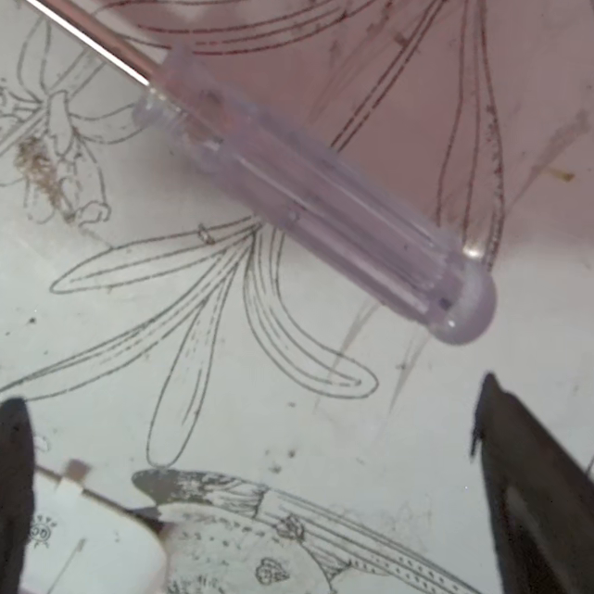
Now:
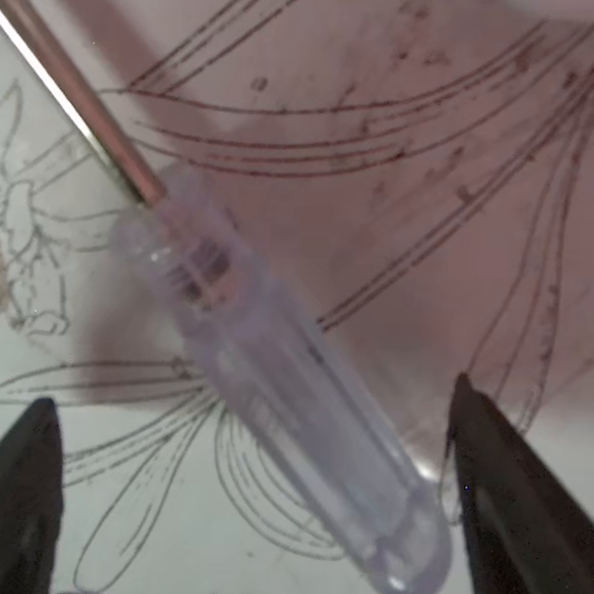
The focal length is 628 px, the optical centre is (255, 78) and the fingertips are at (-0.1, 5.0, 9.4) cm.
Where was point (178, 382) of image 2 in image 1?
[205, 248]
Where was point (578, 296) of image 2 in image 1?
[512, 111]
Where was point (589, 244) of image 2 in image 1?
[510, 64]
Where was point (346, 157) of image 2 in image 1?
[303, 25]
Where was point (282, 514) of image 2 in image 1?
[311, 360]
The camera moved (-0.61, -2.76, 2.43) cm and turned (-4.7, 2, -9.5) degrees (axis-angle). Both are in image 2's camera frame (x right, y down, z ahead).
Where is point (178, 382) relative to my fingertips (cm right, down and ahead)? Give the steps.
Same point in image 1: (205, 248)
Lens distortion: small
Corrected for the turn = (205, 248) rotated by (4.7, -2, 9.5) degrees = (161, 182)
Disparity in y = 182 - 382 = -200 px
Pixels from centre = 182 - 78 = 104 px
Depth = (focal length · move down - pixels from centre · move ahead) / disparity = (628 · (-2.76) - 104 · 2.43) / (-200) = (-1733.28 - 252.72) / (-200) = -1986 / (-200) = 9.9 cm
Right of the camera ≈ -1.2 cm
Down from the camera ≈ 4.5 cm
Offset = (right, down, depth) - fingertips = (-1.2, 4.5, 9.9) - (-0.1, 5.0, 9.4) = (-1.1, -0.5, 0.5) cm
Is that point where the fingertips would close? maybe
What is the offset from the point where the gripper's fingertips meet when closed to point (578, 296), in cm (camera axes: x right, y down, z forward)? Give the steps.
Same point in image 1: (512, 111)
Lens distortion: small
Corrected for the turn = (512, 111) rotated by (4.7, -2, 9.5) degrees = (481, 99)
Disparity in y = 99 - 296 = -197 px
Pixels from centre = 99 - 78 = 21 px
Depth = (focal length · move down - pixels from centre · move ahead) / disparity = (628 · (-2.76) - 21 · 2.43) / (-197) = (-1733.28 - 51.03) / (-197) = -1784.31 / (-197) = 9.1 cm
Right of the camera ≈ 4.7 cm
Down from the camera ≈ 2.9 cm
Offset = (right, down, depth) - fingertips = (4.7, 2.9, 9.1) - (-0.1, 5.0, 9.4) = (4.8, -2.1, -0.3) cm
Is that point where the fingertips would close? no
